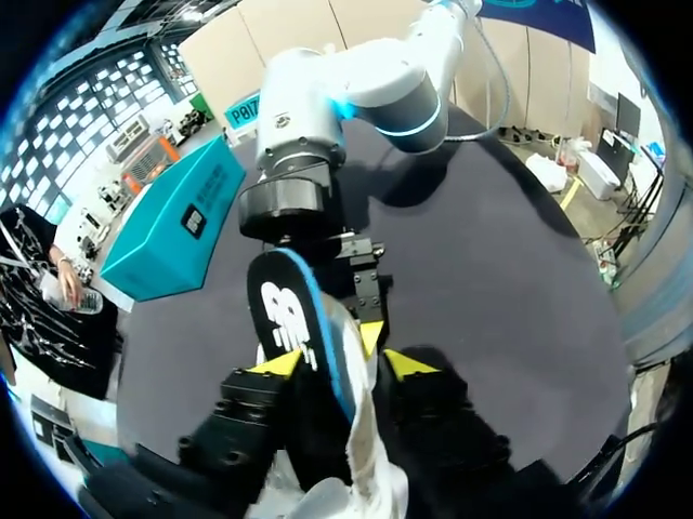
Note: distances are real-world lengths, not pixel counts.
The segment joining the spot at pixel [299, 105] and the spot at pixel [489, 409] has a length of 355 millimeters.
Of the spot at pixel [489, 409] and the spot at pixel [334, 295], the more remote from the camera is the spot at pixel [334, 295].
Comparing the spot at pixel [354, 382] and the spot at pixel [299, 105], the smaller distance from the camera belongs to the spot at pixel [354, 382].
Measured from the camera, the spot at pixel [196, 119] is 4890 millimeters away.
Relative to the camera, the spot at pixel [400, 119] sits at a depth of 212 millimeters.
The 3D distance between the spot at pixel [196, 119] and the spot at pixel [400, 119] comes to 7881 millimeters.
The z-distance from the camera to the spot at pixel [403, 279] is 265 millimeters.
